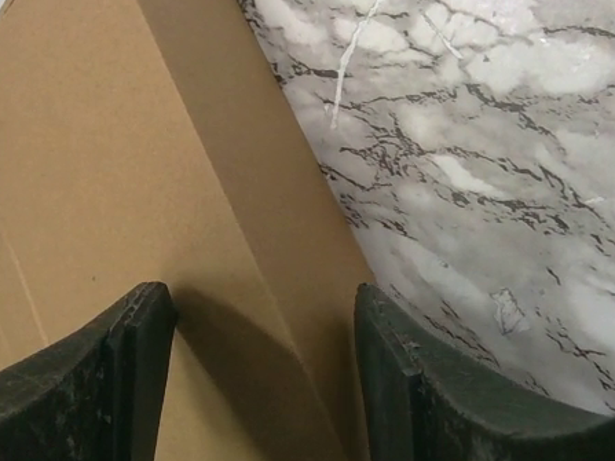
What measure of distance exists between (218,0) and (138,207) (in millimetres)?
72

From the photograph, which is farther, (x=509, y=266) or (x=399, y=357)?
(x=509, y=266)

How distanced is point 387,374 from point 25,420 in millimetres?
56

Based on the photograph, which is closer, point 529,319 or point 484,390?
point 484,390

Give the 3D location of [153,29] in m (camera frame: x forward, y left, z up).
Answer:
(0.148, 0.039, 0.051)

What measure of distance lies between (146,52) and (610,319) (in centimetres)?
12.9

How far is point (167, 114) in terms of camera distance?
0.146 metres

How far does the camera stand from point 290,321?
0.444 feet

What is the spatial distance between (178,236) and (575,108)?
0.100 m

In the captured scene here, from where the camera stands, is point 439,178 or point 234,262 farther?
point 439,178

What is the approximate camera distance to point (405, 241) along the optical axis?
17.0cm

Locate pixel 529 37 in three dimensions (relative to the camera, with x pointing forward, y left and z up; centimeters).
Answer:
(14.6, -5.4, 4.7)

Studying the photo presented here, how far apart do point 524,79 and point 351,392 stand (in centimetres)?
8.6

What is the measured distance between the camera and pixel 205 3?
0.573ft

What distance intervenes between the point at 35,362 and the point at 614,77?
13.2 centimetres

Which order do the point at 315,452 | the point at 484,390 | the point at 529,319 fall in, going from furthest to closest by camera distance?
the point at 529,319, the point at 315,452, the point at 484,390

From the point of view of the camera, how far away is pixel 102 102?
159 millimetres

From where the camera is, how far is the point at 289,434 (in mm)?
135

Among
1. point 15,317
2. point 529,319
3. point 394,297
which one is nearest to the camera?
point 529,319

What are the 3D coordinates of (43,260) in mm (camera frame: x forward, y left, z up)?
(181, 82, -9)

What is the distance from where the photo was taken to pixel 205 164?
14.2 centimetres

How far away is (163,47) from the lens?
0.486 ft

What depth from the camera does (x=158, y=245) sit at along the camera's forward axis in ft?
0.500
